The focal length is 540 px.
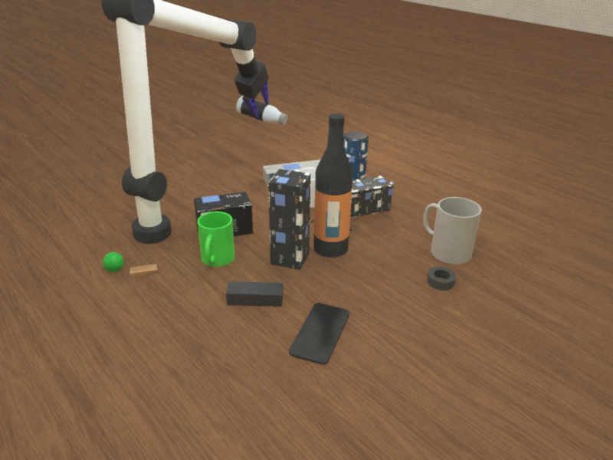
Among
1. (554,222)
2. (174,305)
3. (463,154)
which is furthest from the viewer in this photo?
(463,154)

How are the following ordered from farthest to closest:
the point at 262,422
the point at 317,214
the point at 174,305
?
the point at 317,214, the point at 174,305, the point at 262,422

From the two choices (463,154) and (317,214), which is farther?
(463,154)

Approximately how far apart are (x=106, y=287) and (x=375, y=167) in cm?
82.3

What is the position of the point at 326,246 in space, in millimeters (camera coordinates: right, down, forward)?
(43, 35, 1143)

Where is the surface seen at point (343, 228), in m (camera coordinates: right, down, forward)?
(0.078, -0.002, 1.128)

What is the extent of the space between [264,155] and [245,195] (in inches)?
16.09

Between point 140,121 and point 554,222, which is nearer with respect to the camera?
point 140,121

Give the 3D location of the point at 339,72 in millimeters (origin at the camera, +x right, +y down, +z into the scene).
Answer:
(148, -701, 2402)

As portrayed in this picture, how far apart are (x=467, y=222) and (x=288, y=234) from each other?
0.36m

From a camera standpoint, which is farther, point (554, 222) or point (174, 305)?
point (554, 222)

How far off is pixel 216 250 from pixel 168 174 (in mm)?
480

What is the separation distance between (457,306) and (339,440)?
1.262ft

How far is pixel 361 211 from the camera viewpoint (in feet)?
4.28

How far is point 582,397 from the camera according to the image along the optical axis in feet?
2.75

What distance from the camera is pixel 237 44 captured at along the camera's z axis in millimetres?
1266

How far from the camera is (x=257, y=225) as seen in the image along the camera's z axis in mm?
1265

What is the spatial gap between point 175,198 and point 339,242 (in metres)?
0.48

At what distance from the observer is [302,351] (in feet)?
2.96

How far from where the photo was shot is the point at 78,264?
1.12 metres

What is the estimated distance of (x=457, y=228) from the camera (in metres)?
1.10

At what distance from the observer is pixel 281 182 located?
3.377 ft

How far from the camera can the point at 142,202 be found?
115.4 cm
